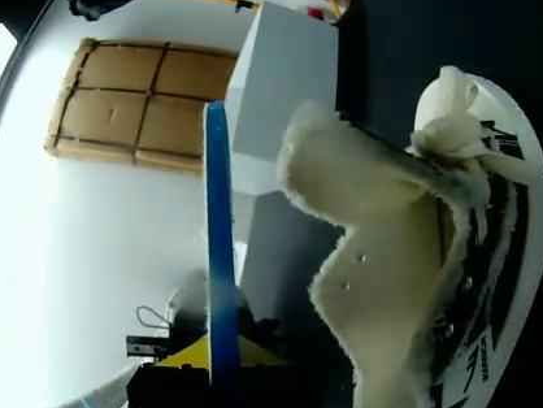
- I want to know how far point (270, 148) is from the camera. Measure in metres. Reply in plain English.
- About 0.36 meters from the camera.
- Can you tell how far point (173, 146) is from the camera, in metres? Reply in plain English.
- 1.38 meters from the camera.
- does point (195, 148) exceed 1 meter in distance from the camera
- yes
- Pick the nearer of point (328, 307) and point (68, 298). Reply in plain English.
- Point (328, 307) is closest.
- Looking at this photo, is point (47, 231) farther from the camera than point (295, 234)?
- yes
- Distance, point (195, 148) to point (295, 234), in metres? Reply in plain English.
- The distance is about 1.10 meters.
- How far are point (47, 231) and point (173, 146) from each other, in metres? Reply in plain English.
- Close to 0.91 meters.
